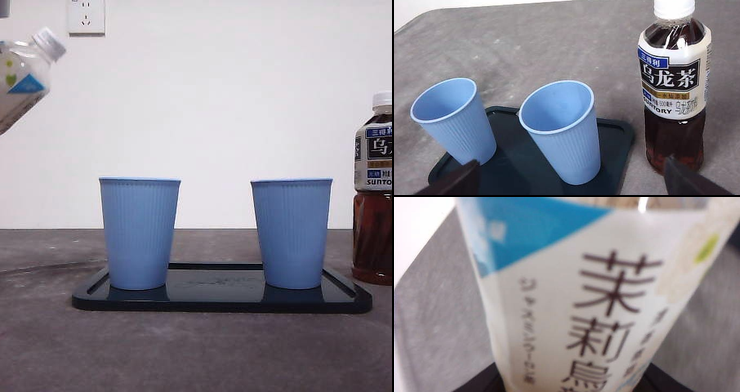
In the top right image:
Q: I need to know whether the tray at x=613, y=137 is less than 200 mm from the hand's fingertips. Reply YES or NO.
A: NO
